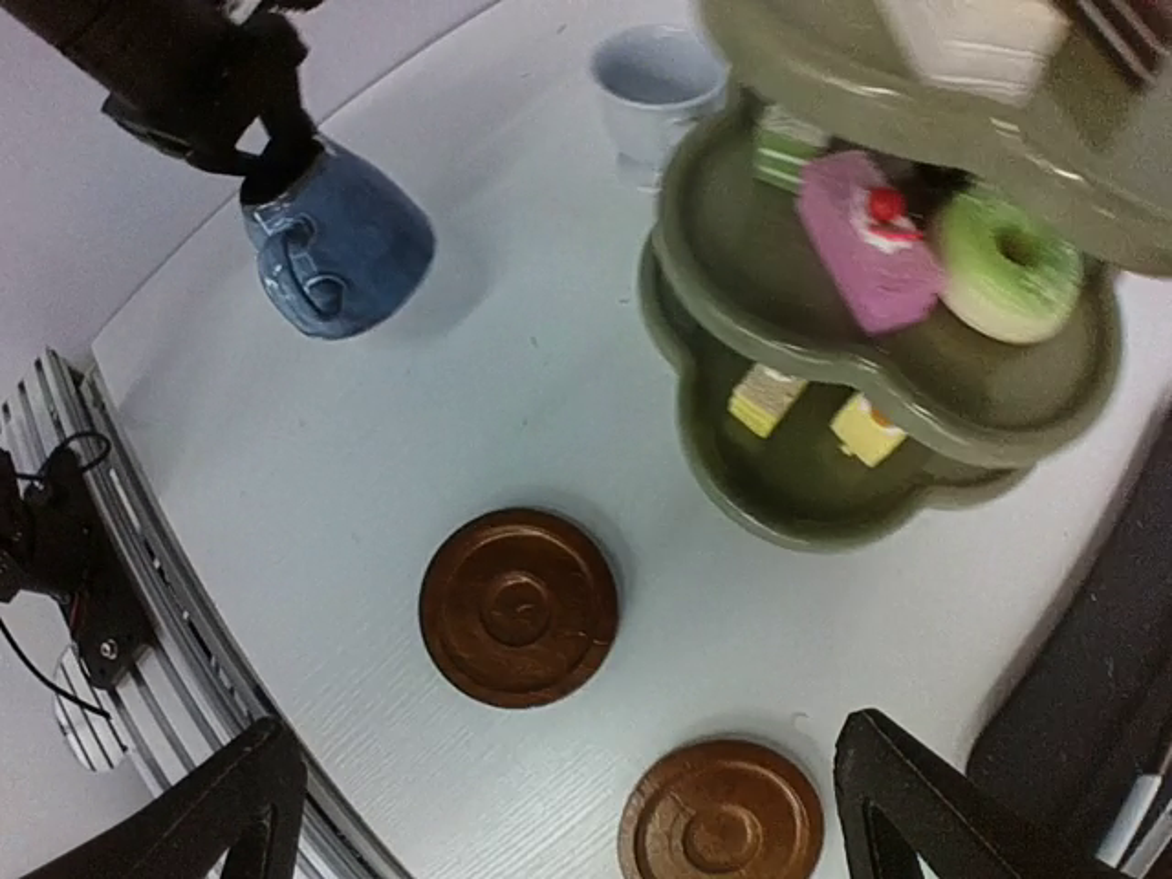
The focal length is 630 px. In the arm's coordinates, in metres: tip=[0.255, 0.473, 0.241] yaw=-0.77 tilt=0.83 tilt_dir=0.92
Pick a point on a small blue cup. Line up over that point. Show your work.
Small blue cup: at (339, 244)
Going straight down, the gripper lands at: (631, 695)
Offset right in the image ≈ -0.118 m
Offset up in the image ≈ 0.199 m
Image right, in the arm's axes = (cos(yaw), sin(yaw)) = (cos(-0.77), sin(-0.77)) = (0.718, -0.696)
Image up, in the arm's axes = (-sin(yaw), cos(yaw)) = (0.696, 0.718)
Move = offset right · image right + offset up · image up = -0.118 · (0.718, -0.696) + 0.199 · (0.696, 0.718) = (0.054, 0.225) m
Target = tip + move = (0.255, 0.473) + (0.054, 0.225) = (0.309, 0.698) m
Length of the move = √(0.054² + 0.225²) = 0.231 m
Already lined up (within 0.02 m)? 0.231 ≥ 0.02, so no
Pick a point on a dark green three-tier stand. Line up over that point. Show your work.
Dark green three-tier stand: at (878, 392)
Going straight down, the gripper lands at: (631, 695)
Offset right in the image ≈ 0.102 m
Offset up in the image ≈ 0.105 m
Image right, in the arm's axes = (cos(yaw), sin(yaw)) = (cos(-0.77), sin(-0.77)) = (0.718, -0.696)
Image up, in the arm's axes = (-sin(yaw), cos(yaw)) = (0.696, 0.718)
Move = offset right · image right + offset up · image up = 0.102 · (0.718, -0.696) + 0.105 · (0.696, 0.718) = (0.146, 0.004) m
Target = tip + move = (0.255, 0.473) + (0.146, 0.004) = (0.401, 0.477) m
Length of the move = √(0.146² + 0.004²) = 0.146 m
Already lined up (within 0.02 m)? 0.146 ≥ 0.02, so no
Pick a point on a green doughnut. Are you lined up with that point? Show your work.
Green doughnut: at (1004, 266)
Going straight down, the gripper lands at: (631, 695)
Offset right in the image ≈ 0.156 m
Offset up in the image ≈ 0.140 m
Image right, in the arm's axes = (cos(yaw), sin(yaw)) = (cos(-0.77), sin(-0.77)) = (0.718, -0.696)
Image up, in the arm's axes = (-sin(yaw), cos(yaw)) = (0.696, 0.718)
Move = offset right · image right + offset up · image up = 0.156 · (0.718, -0.696) + 0.140 · (0.696, 0.718) = (0.209, -0.008) m
Target = tip + move = (0.255, 0.473) + (0.209, -0.008) = (0.464, 0.465) m
Length of the move = √(0.209² + (-0.008)²) = 0.209 m
Lined up (within 0.02 m)? 0.209 ≥ 0.02, so no
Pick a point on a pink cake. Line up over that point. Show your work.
Pink cake: at (857, 240)
Going straight down, the gripper lands at: (631, 695)
Offset right in the image ≈ 0.096 m
Offset up in the image ≈ 0.151 m
Image right, in the arm's axes = (cos(yaw), sin(yaw)) = (cos(-0.77), sin(-0.77)) = (0.718, -0.696)
Image up, in the arm's axes = (-sin(yaw), cos(yaw)) = (0.696, 0.718)
Move = offset right · image right + offset up · image up = 0.096 · (0.718, -0.696) + 0.151 · (0.696, 0.718) = (0.174, 0.042) m
Target = tip + move = (0.255, 0.473) + (0.174, 0.042) = (0.429, 0.515) m
Length of the move = √(0.174² + 0.042²) = 0.179 m
Already lined up (within 0.02 m)? 0.179 ≥ 0.02, so no
